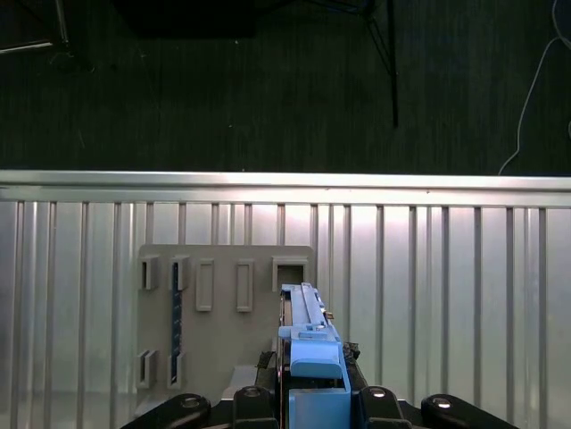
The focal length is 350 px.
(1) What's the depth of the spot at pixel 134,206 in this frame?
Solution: 424 mm.
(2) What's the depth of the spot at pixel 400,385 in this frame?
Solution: 421 mm.
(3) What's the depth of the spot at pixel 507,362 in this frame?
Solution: 423 mm.
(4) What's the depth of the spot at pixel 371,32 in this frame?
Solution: 1172 mm.
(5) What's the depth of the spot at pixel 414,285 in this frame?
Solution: 424 mm.
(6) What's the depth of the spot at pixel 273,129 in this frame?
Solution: 1227 mm.
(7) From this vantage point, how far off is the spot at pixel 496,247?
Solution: 425 mm.
